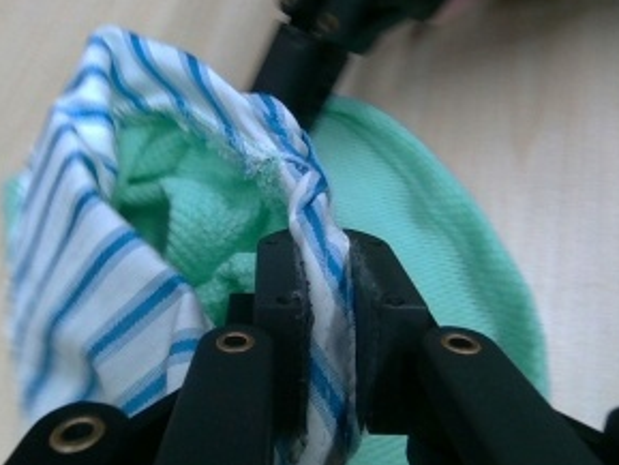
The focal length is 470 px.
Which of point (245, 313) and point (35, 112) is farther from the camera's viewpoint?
point (35, 112)

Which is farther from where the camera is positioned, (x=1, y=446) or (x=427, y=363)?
(x=1, y=446)

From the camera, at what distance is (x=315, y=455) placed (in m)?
0.082

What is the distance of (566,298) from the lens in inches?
6.11

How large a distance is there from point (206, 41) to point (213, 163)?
116 mm

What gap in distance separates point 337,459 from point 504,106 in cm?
16.0

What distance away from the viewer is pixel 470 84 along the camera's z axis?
198 millimetres

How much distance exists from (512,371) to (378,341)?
0.80 inches

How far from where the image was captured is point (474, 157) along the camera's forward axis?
0.181 m

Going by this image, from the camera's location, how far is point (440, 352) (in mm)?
71

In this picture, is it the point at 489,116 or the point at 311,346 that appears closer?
the point at 311,346

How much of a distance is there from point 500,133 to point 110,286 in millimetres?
155

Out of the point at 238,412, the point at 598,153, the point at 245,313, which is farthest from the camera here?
the point at 598,153

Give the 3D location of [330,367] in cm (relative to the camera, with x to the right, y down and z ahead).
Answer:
(0.4, 2.5, 8.7)

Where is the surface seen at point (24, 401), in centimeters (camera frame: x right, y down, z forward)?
(-8.8, 5.3, 13.6)

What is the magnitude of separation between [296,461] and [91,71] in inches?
4.05

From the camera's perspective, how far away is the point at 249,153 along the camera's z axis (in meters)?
0.112

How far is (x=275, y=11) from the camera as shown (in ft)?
0.732

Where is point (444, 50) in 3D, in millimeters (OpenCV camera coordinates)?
(58, -79, 207)

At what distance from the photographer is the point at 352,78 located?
0.659 ft

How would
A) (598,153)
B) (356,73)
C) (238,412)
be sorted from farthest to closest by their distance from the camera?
1. (356,73)
2. (598,153)
3. (238,412)

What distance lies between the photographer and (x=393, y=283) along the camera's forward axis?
0.084 m

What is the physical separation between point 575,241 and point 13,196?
8.20 inches
